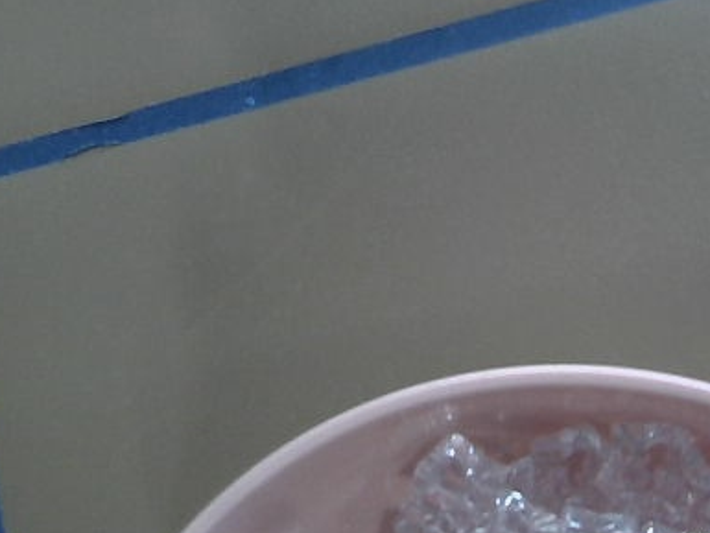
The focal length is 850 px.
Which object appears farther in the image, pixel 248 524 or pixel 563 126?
pixel 563 126

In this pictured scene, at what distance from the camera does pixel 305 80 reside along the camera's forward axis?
27.0 centimetres

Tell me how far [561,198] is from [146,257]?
133mm

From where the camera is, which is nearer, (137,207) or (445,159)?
(445,159)

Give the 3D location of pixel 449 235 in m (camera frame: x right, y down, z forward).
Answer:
(0.029, -0.010, 0.258)

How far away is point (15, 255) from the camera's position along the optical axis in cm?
29.3

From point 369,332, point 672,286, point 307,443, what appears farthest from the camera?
point 369,332

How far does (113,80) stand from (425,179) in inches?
4.27

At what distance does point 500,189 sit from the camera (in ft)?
0.836

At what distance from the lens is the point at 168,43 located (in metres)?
0.282

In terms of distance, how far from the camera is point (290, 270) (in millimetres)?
271

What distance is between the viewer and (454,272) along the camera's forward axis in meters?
0.258

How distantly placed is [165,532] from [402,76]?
0.161 meters

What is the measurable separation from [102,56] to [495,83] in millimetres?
129

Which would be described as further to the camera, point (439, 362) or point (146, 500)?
point (146, 500)

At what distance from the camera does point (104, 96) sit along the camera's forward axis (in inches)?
11.29

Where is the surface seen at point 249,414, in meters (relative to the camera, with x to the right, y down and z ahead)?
(-0.032, 0.046, 0.273)

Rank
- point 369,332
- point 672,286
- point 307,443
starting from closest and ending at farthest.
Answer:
point 307,443
point 672,286
point 369,332

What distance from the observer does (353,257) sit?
266mm

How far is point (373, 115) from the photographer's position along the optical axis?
0.869 ft

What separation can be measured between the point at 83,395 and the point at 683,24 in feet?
0.722

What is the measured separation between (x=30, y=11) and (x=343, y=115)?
0.114 metres

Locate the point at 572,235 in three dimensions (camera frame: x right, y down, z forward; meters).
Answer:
(0.065, -0.009, 0.249)
